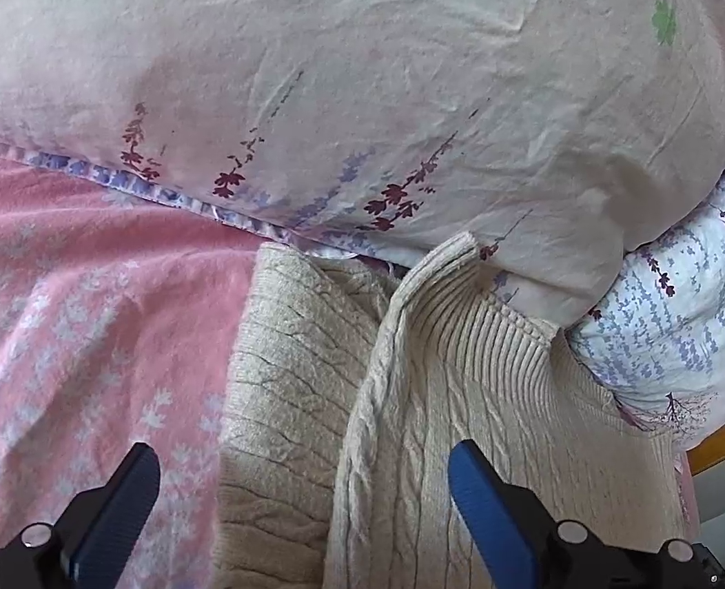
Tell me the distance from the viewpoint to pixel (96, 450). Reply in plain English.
The distance between the lens and pixel (96, 450) is 10.6 cm.
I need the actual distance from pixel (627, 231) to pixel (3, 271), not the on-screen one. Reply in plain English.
Between pixel (627, 231) and pixel (3, 271), the distance is 33.0 cm.
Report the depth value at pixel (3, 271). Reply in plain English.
Pixel (3, 271) has a depth from the camera of 11.5 cm.
